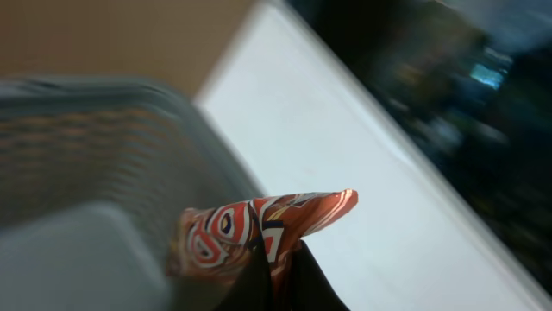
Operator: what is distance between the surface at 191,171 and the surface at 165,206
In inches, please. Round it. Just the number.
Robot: 4
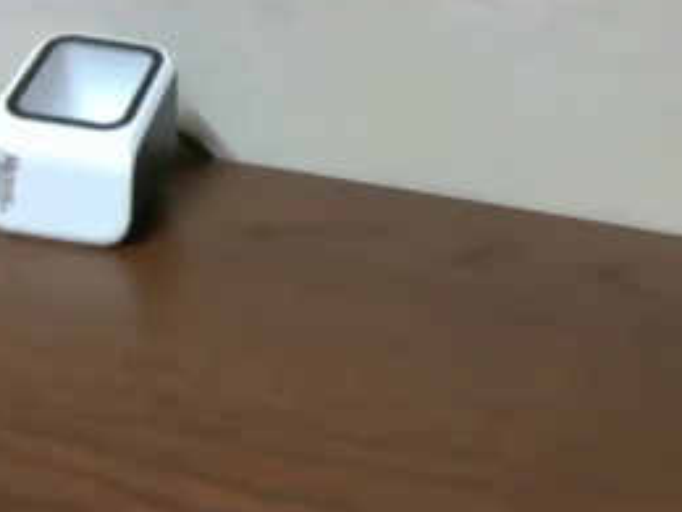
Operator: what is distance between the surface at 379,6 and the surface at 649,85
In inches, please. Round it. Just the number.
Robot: 7
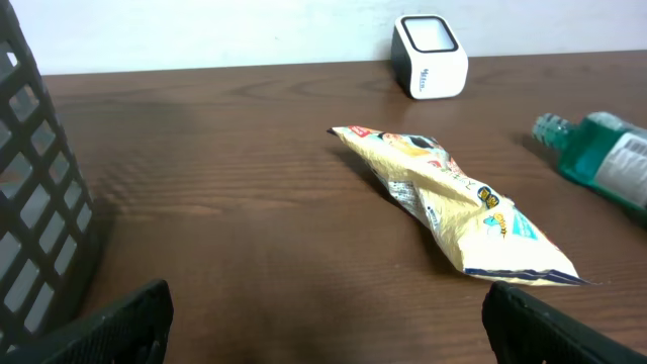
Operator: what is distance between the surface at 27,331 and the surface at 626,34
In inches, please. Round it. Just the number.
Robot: 39
